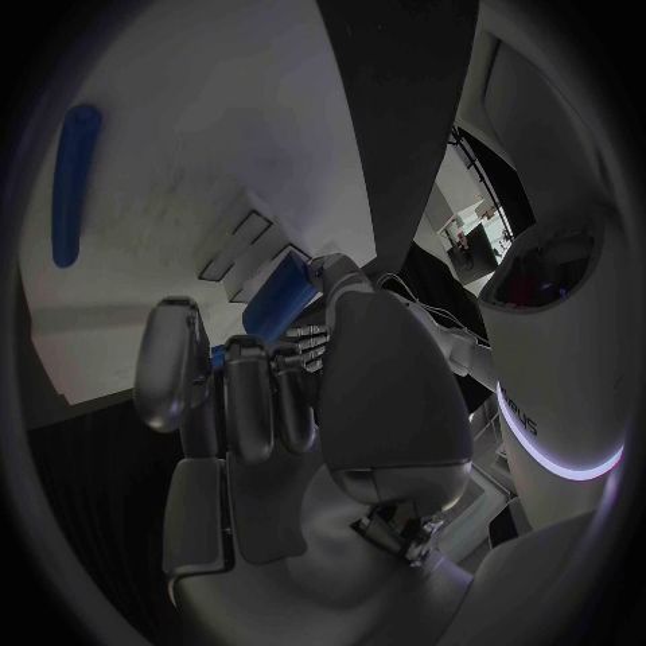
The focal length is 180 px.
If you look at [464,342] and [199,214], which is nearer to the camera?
[199,214]

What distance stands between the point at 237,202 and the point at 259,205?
0.040 feet

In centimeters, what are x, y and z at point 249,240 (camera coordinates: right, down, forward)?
(-4.2, -4.1, 10.2)

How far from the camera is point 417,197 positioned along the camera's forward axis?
196 millimetres

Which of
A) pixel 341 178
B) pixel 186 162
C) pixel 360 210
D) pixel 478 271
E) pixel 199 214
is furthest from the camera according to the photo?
pixel 478 271

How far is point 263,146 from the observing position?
68 mm

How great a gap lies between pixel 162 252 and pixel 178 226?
0.018 metres

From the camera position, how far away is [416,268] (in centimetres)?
121.7

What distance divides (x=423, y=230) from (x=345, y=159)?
157.6cm

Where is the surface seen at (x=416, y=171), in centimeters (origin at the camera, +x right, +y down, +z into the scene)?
(10.1, -12.5, 14.6)

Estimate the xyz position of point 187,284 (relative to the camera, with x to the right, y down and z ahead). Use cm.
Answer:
(-10.0, -2.3, 11.5)

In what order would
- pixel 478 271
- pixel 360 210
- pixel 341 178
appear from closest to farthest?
pixel 341 178, pixel 360 210, pixel 478 271

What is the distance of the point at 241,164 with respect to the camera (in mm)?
70

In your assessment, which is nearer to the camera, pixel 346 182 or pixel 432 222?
pixel 346 182

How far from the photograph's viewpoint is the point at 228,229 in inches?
3.49

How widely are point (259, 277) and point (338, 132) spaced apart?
0.323 feet

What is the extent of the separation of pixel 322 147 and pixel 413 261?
4.515 feet

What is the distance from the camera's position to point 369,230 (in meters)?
0.211

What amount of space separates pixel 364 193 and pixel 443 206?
1533 millimetres

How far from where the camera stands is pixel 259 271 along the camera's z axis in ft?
0.418

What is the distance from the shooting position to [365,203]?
157 mm

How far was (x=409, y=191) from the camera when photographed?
17.5 cm
